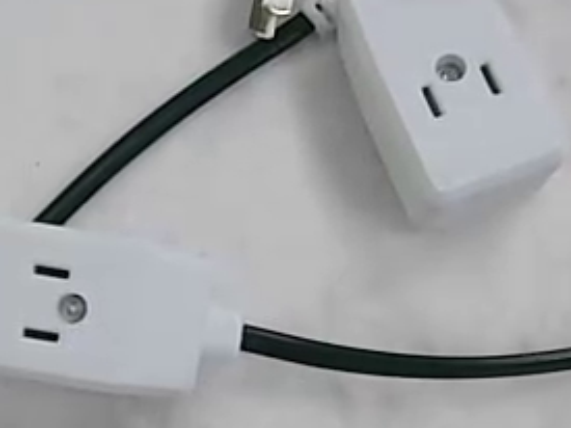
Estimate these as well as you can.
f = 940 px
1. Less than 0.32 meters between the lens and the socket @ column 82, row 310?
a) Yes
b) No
a
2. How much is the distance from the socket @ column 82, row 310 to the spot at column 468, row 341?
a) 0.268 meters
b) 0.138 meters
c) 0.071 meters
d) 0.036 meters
c
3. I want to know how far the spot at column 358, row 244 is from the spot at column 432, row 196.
0.019 meters
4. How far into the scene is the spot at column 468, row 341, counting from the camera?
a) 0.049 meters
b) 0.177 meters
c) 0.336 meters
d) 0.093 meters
b
